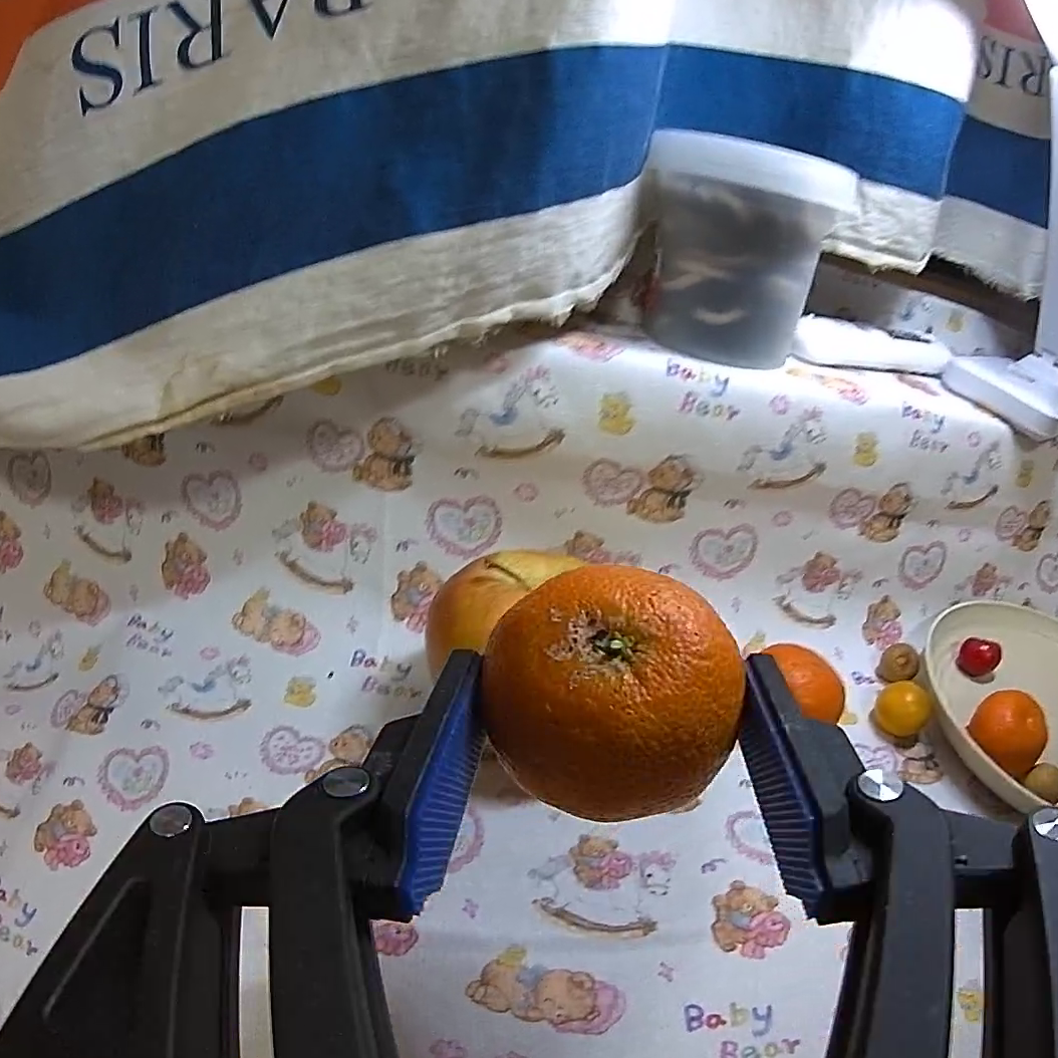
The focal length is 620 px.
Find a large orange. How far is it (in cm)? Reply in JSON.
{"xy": [611, 676], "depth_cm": 9.6}
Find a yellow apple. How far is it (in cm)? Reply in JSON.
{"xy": [461, 616], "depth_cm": 21.5}
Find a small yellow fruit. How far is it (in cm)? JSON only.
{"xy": [901, 707], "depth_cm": 27.2}
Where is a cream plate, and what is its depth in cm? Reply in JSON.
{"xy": [1047, 662], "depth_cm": 33.0}
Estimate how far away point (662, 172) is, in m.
0.26
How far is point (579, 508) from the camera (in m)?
0.30
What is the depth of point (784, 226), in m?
0.25
